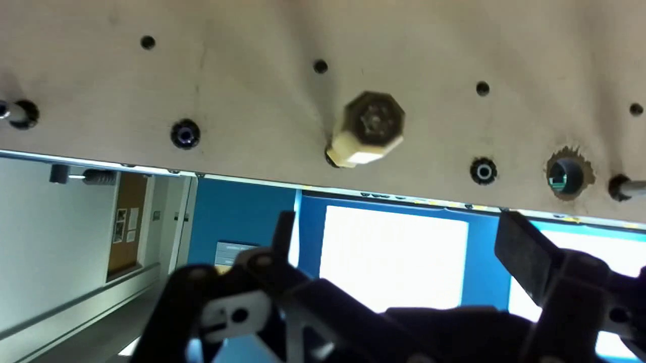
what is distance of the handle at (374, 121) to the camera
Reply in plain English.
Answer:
The camera is separated from the handle at (374, 121) by 19.7 centimetres.
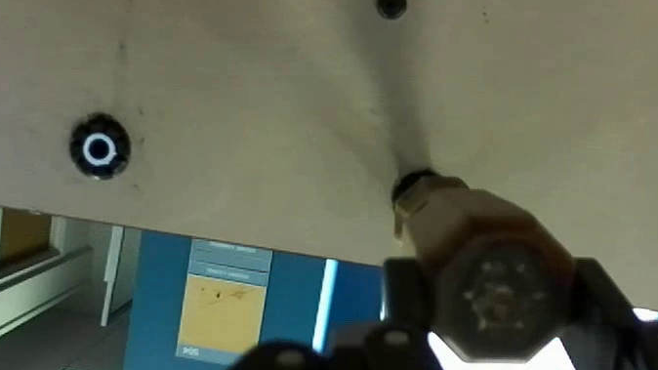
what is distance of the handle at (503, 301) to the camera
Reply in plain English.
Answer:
The camera is separated from the handle at (503, 301) by 15.4 centimetres.
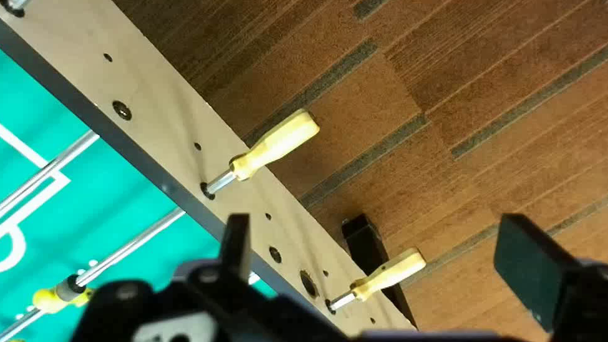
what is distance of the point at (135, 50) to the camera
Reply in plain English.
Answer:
The camera is separated from the point at (135, 50) by 68.8 centimetres.
